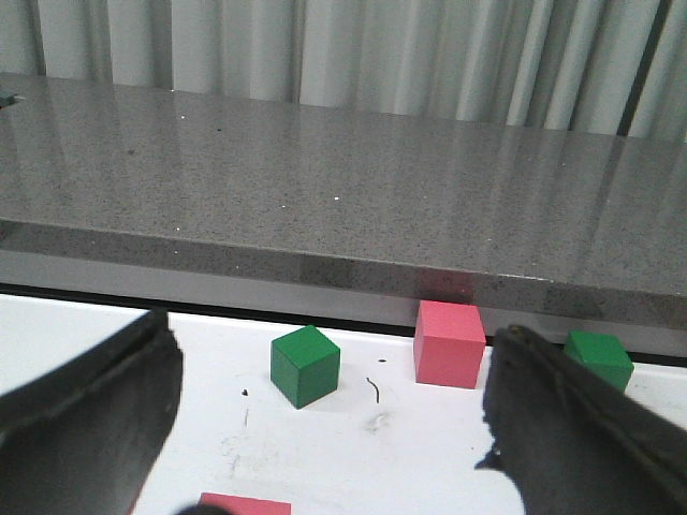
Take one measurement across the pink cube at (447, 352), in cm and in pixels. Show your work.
Actual size ≈ 8.1 cm
Opposite edges: (444, 384), (454, 304)
Size in the image = sqrt((454 - 444)^2 + (384 - 304)^2) = 81 px
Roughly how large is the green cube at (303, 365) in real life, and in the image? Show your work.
Actual size ≈ 7.4 cm
Opposite edges: (272, 381), (338, 348)
Size in the image = sqrt((338 - 272)^2 + (381 - 348)^2) = 74 px
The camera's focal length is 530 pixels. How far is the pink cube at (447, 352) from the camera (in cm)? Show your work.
Distance = focal length * actual size / size in the image = 530 * 8.1 / 81 = 53.0 cm
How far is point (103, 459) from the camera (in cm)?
8.1
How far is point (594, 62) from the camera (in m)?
1.071
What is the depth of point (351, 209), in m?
0.661
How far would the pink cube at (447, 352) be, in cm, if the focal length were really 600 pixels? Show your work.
Distance = focal length * actual size / size in the image = 600 * 8.1 / 81 = 60.0 cm
